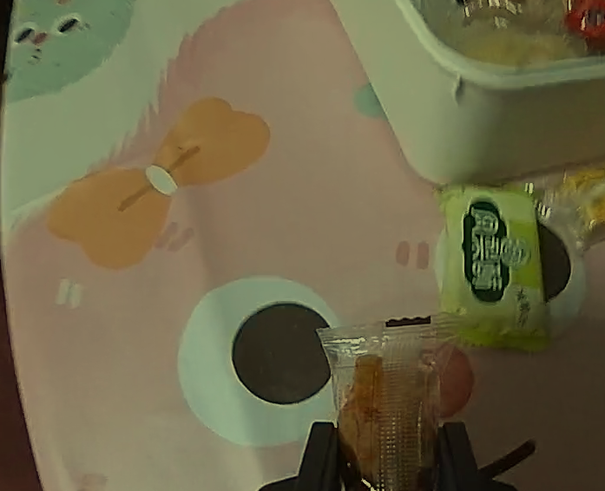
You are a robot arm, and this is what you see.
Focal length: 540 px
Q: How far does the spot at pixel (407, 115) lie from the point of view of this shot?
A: 21.6 cm
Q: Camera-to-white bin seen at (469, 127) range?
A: 18.3 cm
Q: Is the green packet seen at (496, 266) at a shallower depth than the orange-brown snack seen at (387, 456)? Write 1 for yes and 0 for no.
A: 0
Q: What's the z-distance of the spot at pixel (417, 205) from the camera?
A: 23.3 cm
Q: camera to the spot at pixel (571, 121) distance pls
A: 18.8 cm
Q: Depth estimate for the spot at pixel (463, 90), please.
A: 16.4 cm
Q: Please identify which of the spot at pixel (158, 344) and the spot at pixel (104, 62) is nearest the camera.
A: the spot at pixel (158, 344)
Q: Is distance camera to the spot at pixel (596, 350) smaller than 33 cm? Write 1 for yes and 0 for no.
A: 1
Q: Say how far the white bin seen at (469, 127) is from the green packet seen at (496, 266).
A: 5.7 cm
